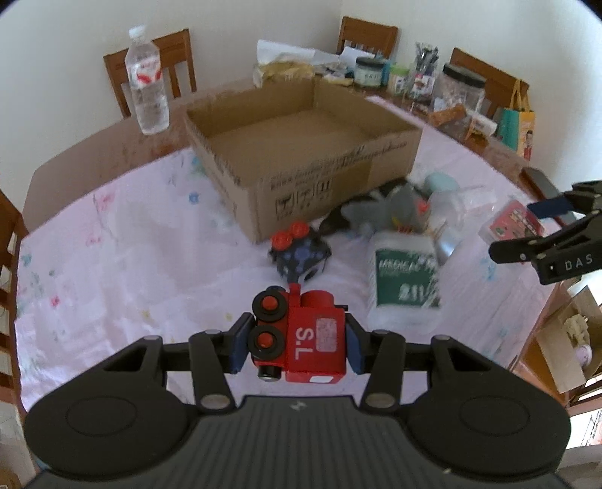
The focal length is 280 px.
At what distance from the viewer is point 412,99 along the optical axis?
57.9cm

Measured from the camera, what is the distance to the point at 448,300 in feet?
0.802

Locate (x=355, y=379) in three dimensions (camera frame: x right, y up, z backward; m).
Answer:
(0.045, -0.099, -0.201)

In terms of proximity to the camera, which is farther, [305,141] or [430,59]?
[430,59]

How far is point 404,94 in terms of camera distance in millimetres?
585

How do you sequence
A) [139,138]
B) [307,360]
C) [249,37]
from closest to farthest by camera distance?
1. [307,360]
2. [139,138]
3. [249,37]

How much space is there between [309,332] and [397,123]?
0.326 m

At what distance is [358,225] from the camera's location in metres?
0.254

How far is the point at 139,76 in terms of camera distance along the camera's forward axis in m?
0.353

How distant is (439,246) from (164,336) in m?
0.267

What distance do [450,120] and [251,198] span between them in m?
0.459

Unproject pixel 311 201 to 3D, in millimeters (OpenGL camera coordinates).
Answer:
(14, 53, -281)

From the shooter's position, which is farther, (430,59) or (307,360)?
(430,59)

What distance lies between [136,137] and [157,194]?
0.759 feet

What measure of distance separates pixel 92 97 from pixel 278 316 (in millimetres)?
1284

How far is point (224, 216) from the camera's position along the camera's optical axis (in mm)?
308

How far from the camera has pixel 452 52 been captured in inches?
33.57

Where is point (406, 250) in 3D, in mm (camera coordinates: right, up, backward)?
(94, 3, -229)

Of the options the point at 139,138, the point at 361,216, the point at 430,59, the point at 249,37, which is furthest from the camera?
the point at 249,37

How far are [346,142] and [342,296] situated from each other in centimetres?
24.7

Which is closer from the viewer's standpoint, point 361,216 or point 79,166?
point 361,216

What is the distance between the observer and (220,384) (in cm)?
6.7

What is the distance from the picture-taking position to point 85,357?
19.1 cm
